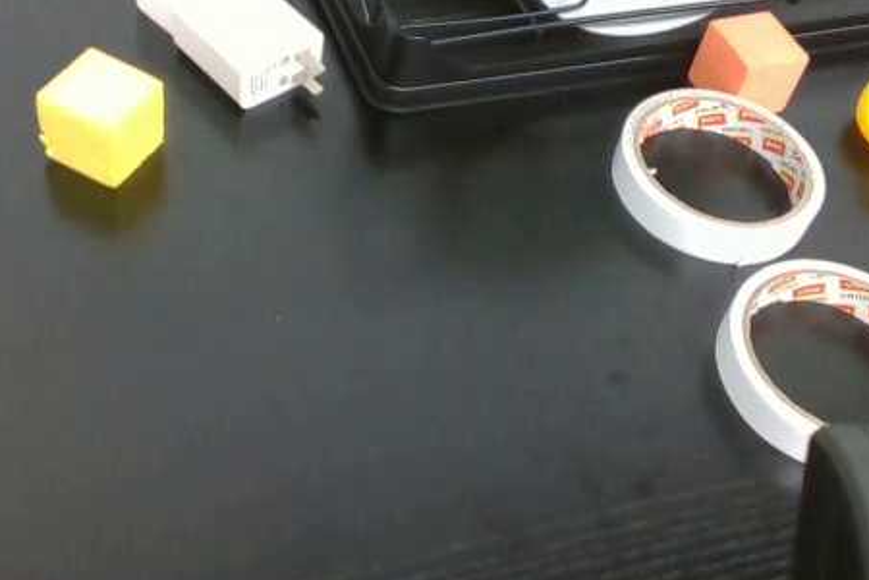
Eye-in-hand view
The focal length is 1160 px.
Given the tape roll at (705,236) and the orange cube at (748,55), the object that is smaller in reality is the orange cube.
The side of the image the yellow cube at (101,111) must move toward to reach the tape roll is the right.
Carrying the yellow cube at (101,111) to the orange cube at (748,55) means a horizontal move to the right in the frame.
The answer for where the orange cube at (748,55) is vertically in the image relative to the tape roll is up.
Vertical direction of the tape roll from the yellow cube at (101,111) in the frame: down
